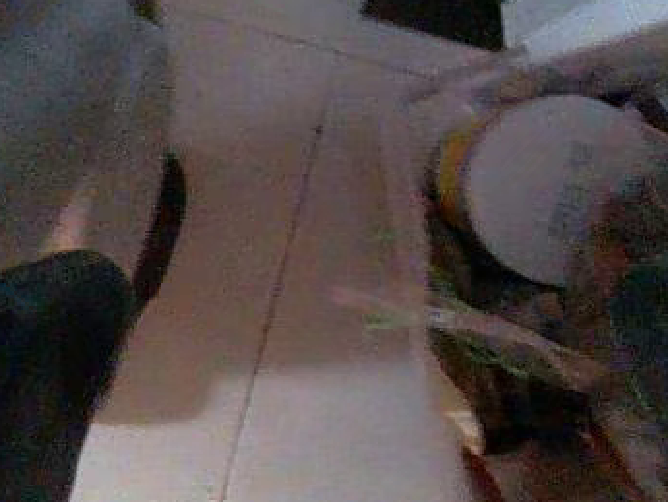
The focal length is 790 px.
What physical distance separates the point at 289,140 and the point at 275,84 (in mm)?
39

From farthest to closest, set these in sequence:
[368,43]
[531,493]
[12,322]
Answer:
[368,43] > [531,493] > [12,322]

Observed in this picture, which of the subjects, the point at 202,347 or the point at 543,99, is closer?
the point at 543,99

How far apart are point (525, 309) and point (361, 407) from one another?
22.7 centimetres

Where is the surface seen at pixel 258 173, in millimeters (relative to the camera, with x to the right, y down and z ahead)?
(-51, -53, 528)

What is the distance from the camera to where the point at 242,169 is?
527mm

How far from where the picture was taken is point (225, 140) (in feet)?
1.712

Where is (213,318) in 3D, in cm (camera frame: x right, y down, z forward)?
(-8.3, 4.6, 54.4)

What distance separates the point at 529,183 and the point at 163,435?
1.063 feet

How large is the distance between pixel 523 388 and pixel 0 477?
31.5 cm

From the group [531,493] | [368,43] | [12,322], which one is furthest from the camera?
[368,43]

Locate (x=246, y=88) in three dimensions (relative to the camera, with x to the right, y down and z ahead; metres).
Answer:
(-0.058, -0.108, 0.513)

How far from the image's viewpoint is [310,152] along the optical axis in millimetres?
528

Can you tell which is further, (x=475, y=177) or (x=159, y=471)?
(x=159, y=471)

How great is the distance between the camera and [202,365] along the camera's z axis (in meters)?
0.547

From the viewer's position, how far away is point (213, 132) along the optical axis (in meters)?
0.519

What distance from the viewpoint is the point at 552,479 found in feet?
1.130

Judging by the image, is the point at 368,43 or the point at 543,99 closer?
the point at 543,99

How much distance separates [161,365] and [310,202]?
15.3cm

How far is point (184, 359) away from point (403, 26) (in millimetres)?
270

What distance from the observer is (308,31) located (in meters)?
0.504

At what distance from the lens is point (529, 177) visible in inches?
14.32

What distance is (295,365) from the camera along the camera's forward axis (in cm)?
55.3
